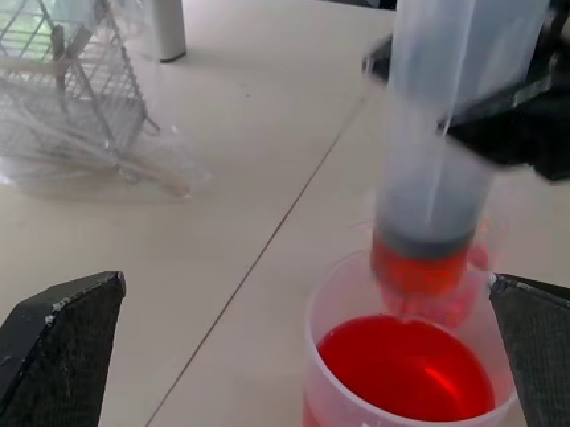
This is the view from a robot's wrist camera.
What's the depth to the spot at pixel (382,193) in mm?

It's 189 millimetres away.

Which is further into the scene, the spot at pixel (474,31) or the spot at pixel (123,161)?

The spot at pixel (123,161), I'd say.

The spot at pixel (530,407) vs the spot at pixel (171,54), which is nearer the lens?

The spot at pixel (530,407), it seems.

Estimate the camera's range to the spot at pixel (480,13). Answer in mm.

133 millimetres from the camera.

Distance of the spot at pixel (4,388) from the lens in mm?

Somewhere near 58 millimetres.

how far between the spot at pixel (480,13) and the spot at pixel (474,31)
Answer in mm.

Roughly 4 millimetres in a straight line.

The spot at pixel (530,407) and the spot at pixel (382,193): distance in mm?

Close to 110 millimetres.

